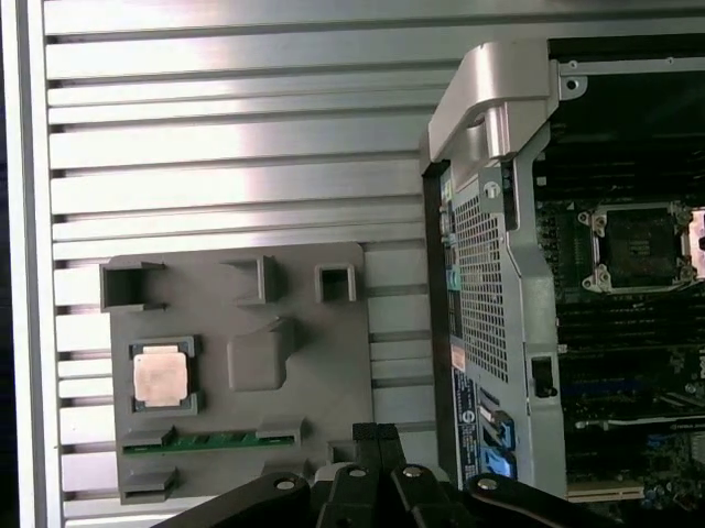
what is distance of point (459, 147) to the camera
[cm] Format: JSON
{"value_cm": 29.3}

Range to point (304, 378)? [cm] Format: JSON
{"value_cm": 37.2}

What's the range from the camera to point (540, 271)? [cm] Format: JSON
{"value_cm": 21.4}

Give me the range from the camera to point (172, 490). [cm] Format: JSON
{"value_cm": 35.6}

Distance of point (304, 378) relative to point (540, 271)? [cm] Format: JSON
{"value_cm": 22.6}

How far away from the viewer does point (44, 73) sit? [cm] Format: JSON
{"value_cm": 38.3}

